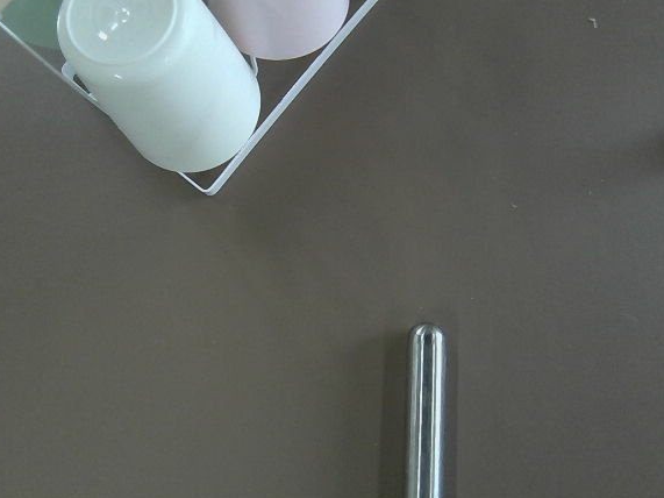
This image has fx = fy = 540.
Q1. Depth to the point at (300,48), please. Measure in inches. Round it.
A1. Around 11 in.

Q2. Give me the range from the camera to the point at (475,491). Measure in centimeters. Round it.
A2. Around 35 cm.

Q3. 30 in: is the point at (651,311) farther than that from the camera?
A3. Nope.

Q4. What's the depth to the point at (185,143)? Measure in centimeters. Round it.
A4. Around 25 cm.

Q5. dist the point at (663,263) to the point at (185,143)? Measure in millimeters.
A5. Around 312 mm.

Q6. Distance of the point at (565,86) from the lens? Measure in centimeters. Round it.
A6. Around 37 cm.

